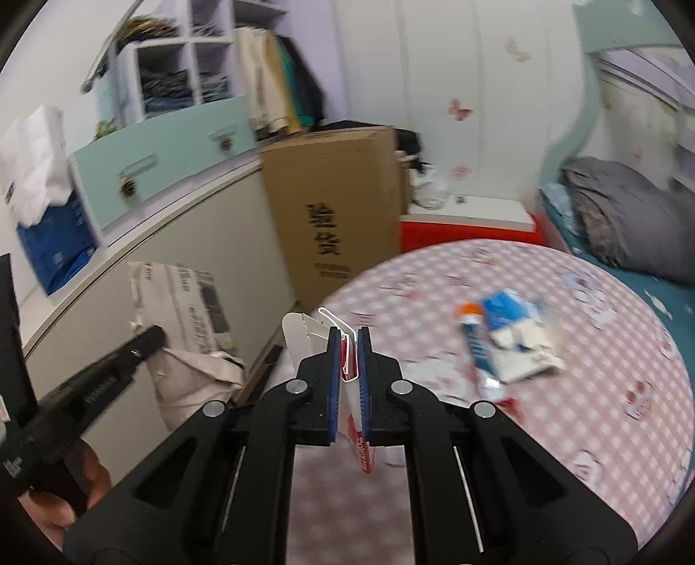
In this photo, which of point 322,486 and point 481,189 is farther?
point 481,189

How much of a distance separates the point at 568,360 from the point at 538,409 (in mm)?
76

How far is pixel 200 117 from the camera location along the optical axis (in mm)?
709

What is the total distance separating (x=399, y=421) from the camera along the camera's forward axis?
0.067 m

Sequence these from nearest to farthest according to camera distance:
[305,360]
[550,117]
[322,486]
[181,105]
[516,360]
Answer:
[305,360] < [322,486] < [516,360] < [181,105] < [550,117]

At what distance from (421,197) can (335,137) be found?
618 millimetres

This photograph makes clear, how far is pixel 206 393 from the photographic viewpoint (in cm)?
18.5

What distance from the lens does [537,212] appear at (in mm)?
1231

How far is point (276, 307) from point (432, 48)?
1.511 metres

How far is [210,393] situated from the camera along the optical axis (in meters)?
0.188

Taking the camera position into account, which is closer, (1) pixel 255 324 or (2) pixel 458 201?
(1) pixel 255 324

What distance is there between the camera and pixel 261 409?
0.217ft

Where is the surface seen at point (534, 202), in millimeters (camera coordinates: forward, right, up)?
(1255, 1078, 374)

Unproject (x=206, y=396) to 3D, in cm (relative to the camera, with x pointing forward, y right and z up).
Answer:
(18.4, -12.1, -10.9)

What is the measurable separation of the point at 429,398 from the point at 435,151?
58.64 inches

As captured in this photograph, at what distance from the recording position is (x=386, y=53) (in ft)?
3.504

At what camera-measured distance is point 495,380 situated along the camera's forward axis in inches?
8.50

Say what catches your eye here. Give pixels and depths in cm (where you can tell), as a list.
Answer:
- pink checked table (608, 391)
- orange-capped tube (474, 339): 25.4 cm
